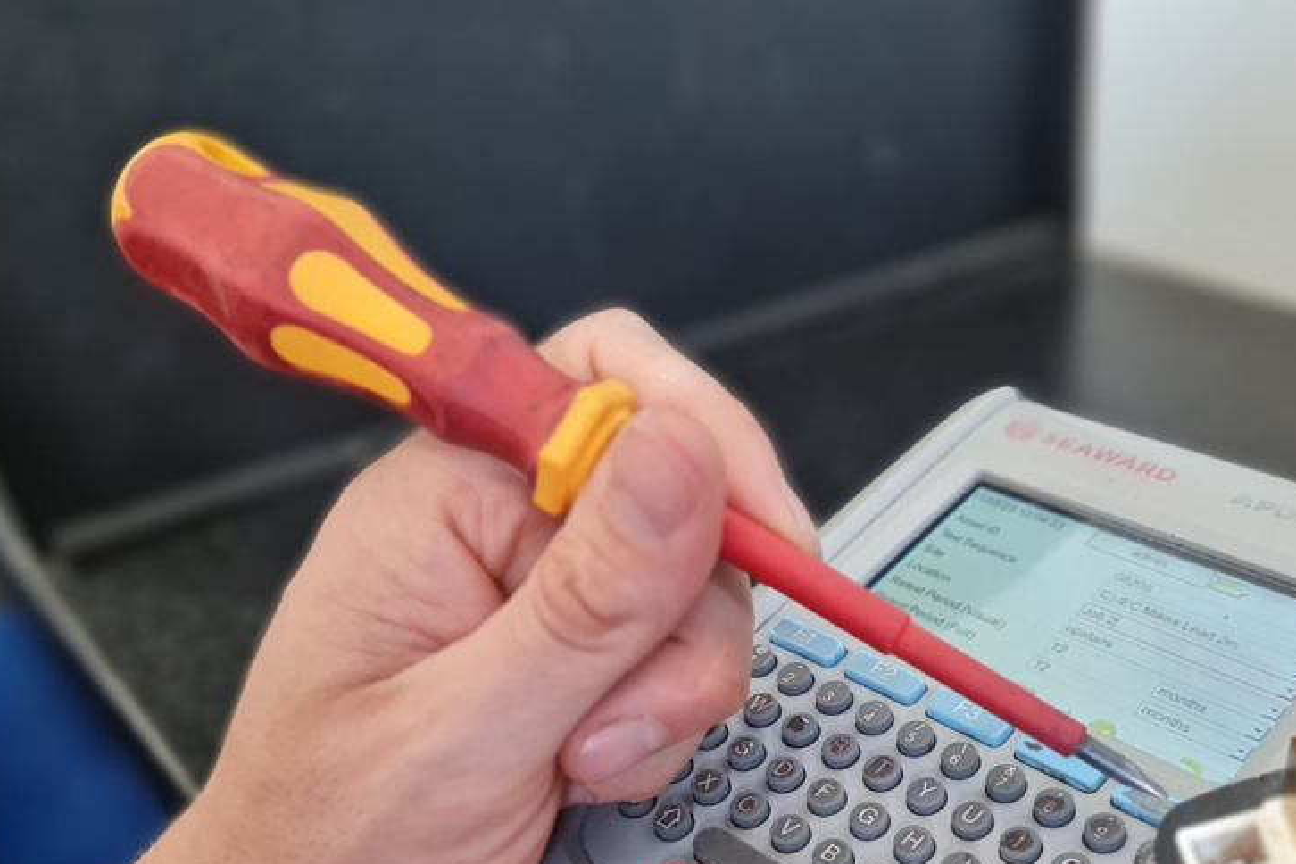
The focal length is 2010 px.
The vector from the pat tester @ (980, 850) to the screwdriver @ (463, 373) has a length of 13.2 cm.
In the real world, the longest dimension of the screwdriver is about 21.9 cm.
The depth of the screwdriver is 35.7 cm.
